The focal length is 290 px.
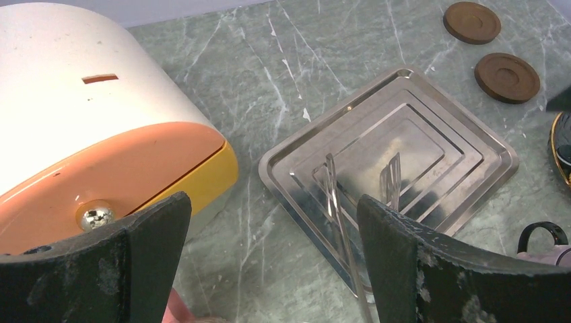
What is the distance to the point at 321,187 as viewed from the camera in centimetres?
43.2

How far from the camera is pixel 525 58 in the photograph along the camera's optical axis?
21.84 inches

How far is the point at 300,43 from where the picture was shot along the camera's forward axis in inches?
21.71

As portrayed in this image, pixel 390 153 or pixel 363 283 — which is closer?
pixel 363 283

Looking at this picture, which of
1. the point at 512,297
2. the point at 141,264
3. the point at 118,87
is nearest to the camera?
the point at 512,297

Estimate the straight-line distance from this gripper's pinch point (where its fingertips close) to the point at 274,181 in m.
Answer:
0.281

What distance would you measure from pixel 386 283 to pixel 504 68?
0.605 meters

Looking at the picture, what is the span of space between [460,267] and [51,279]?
8.7 cm

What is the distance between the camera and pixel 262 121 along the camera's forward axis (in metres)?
0.477

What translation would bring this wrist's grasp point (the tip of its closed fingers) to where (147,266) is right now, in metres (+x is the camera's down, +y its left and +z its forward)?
(0.019, 0.043, -0.047)

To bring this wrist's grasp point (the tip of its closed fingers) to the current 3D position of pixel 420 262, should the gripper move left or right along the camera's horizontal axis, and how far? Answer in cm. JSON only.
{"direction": "right", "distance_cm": 4.4}

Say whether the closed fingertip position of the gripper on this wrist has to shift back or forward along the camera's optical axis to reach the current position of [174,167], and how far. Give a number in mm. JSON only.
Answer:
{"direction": "forward", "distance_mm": 82}

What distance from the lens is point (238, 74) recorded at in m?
0.516

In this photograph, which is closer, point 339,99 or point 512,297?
point 512,297

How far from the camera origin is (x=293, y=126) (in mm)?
475

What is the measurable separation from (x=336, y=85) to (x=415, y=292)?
1.531 ft

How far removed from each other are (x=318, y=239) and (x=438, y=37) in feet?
1.545

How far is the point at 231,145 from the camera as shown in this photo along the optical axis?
45.8 centimetres

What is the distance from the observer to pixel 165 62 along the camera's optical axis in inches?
20.59

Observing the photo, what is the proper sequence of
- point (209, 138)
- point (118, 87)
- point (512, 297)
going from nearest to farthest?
point (512, 297) < point (118, 87) < point (209, 138)

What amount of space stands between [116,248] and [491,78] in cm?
63.4

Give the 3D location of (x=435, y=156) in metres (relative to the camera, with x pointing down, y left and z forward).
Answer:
(-0.011, -0.239, 0.459)

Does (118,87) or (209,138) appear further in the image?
(209,138)

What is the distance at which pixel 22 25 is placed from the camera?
0.218 metres

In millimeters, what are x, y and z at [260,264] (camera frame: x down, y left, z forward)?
(135, 32, 385)

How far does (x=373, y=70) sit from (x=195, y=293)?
0.464 metres

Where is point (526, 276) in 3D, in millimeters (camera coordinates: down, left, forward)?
(18, -38, 45)
